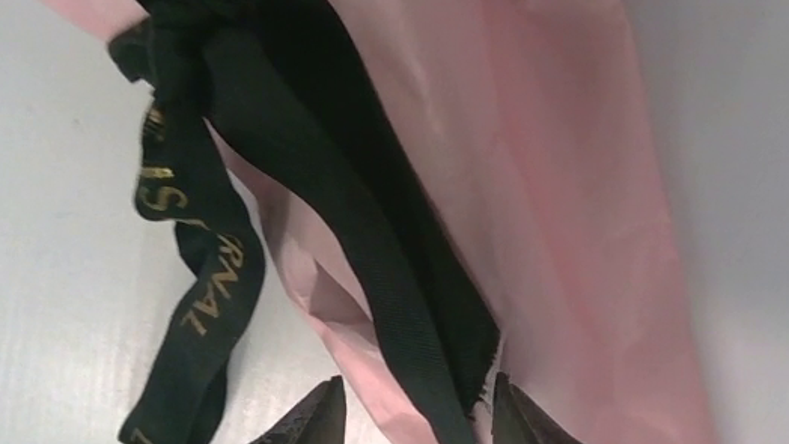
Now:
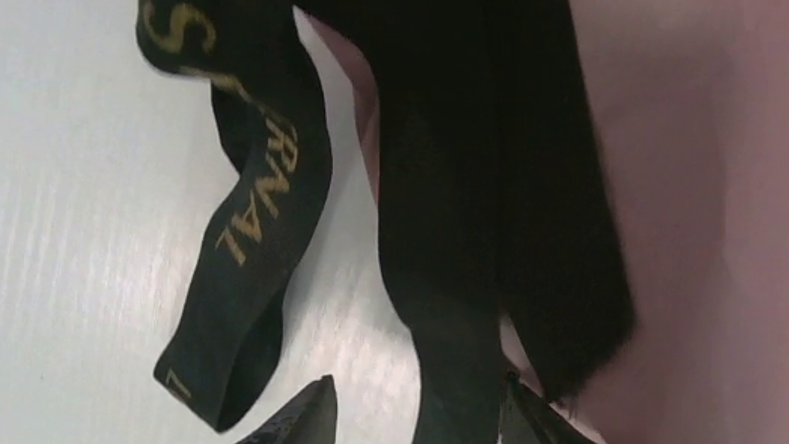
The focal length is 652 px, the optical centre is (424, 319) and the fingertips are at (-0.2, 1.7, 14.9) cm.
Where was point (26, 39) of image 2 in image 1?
out of view
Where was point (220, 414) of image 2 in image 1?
out of view
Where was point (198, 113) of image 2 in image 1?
[147, 234]
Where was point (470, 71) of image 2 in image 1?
[346, 185]
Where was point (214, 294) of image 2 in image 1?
[179, 361]
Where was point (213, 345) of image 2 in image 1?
[176, 402]
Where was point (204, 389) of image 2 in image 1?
[167, 439]
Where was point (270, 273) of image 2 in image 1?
[225, 340]
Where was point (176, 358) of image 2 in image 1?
[141, 419]
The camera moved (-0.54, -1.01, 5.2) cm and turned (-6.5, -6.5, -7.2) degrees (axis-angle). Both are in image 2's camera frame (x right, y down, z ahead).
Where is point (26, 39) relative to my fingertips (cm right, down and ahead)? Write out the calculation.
Same point in image 1: out of view, so can't triangulate
Depth ≈ 16.0 cm
Right of the camera ≈ -9.9 cm
Down from the camera ≈ -7.0 cm
Offset = (right, down, depth) - fingertips = (-9.9, -7.0, 16.0) - (-0.2, 1.7, 14.9) = (-9.7, -8.7, 1.1) cm
Would closing now pinch that exact spot? no
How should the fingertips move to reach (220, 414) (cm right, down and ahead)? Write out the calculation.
Same point in image 1: out of view, so can't triangulate
Depth ≈ 17.1 cm
Right of the camera = (x - centre x) × depth / focal length = (220 - 424) × 17.1 / 652 = -5.4 cm
Down from the camera = (y - centre y) × depth / focal length = (414 - 319) × 17.1 / 652 = 2.5 cm
Offset = (right, down, depth) - fingertips = (-5.4, 2.5, 17.1) - (-0.2, 1.7, 14.9) = (-5.2, 0.8, 2.2) cm
Would closing now pinch that exact spot? no
